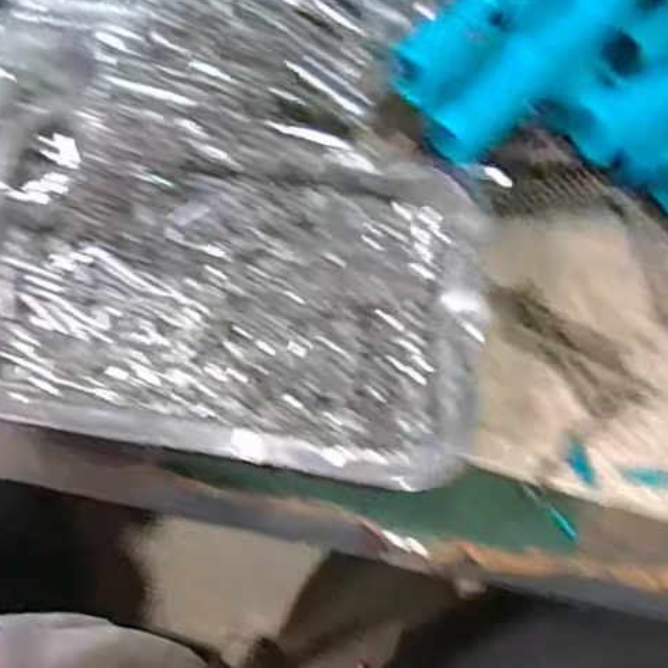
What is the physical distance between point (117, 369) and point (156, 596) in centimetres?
60.5

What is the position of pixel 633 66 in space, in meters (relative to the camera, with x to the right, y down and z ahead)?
(0.147, -0.129, 0.447)

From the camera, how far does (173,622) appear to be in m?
0.86

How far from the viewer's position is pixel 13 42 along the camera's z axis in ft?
1.46

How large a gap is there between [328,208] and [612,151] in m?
0.14

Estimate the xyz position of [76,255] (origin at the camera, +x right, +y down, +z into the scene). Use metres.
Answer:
(-0.128, -0.038, 0.397)

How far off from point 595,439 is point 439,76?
0.624 ft

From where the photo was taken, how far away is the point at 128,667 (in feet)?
1.00

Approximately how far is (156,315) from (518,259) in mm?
186

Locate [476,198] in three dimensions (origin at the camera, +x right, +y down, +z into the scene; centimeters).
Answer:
(7.0, -6.5, 43.4)

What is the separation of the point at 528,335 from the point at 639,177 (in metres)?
0.11

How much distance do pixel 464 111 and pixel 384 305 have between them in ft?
0.34

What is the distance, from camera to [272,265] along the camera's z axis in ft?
1.36

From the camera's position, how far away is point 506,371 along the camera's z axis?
407 mm

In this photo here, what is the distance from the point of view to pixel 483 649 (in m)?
0.49

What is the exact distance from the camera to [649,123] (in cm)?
43.3

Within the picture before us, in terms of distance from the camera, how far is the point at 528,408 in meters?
0.40

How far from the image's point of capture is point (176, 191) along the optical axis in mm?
423
